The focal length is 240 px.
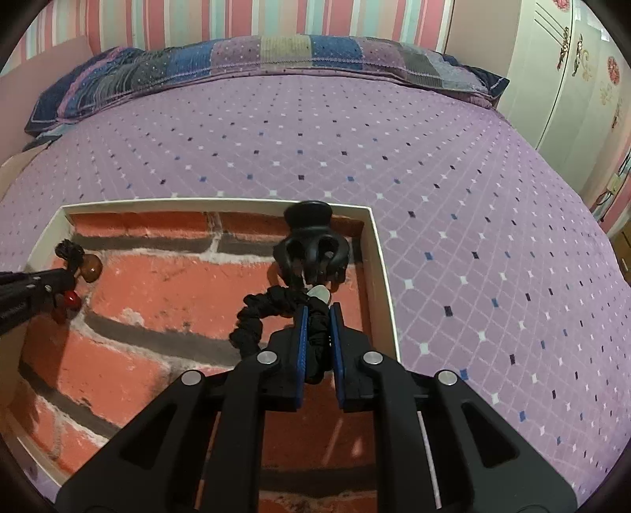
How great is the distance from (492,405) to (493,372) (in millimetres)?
26

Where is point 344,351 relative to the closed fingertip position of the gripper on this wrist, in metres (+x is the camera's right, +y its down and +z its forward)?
(0.009, -0.002, -0.050)

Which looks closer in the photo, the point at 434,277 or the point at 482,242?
the point at 434,277

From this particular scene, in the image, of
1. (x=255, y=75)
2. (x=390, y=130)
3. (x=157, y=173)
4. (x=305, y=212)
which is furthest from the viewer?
(x=255, y=75)

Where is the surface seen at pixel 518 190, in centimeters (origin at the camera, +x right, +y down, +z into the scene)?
(33.6, -9.9, 28.8)

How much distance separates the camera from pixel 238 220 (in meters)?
0.182

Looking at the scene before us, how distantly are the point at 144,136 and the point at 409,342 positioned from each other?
1.566 feet

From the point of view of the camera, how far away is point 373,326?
5.60 inches

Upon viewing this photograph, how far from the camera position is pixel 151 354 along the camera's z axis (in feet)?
0.402

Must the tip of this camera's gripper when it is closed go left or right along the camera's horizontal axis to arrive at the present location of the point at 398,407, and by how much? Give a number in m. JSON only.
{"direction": "right", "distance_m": 0.021}

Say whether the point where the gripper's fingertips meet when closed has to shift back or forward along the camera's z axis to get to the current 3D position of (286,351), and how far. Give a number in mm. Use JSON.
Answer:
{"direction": "back", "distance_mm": 49}

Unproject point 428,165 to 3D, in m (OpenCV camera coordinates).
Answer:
(0.151, -0.114, 0.287)

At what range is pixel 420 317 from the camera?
0.156 m

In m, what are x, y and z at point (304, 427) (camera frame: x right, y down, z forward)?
(-0.006, 0.097, 0.109)

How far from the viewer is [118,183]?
0.760 feet

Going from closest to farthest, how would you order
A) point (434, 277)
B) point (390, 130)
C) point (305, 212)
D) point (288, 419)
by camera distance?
point (288, 419), point (305, 212), point (434, 277), point (390, 130)

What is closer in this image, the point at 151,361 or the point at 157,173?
the point at 151,361

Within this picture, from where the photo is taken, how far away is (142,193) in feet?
0.719

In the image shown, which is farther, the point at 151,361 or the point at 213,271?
the point at 213,271

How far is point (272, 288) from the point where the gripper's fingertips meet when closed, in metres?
0.037

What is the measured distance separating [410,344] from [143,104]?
0.810 m

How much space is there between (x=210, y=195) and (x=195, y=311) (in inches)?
4.86

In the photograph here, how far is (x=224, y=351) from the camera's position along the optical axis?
13.3 cm

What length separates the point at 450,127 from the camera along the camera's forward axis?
1.367 feet

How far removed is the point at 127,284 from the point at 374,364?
7.31 inches

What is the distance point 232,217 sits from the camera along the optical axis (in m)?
0.180

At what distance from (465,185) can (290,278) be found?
10.44 inches
